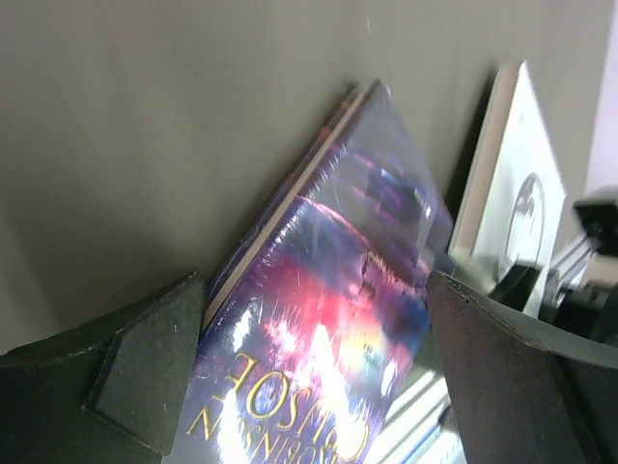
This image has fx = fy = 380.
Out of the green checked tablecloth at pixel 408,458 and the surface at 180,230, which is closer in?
not visible
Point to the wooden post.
not in frame
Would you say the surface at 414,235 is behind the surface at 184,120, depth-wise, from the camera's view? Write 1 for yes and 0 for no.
1
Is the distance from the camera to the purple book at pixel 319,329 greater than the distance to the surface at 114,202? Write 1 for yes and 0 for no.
1
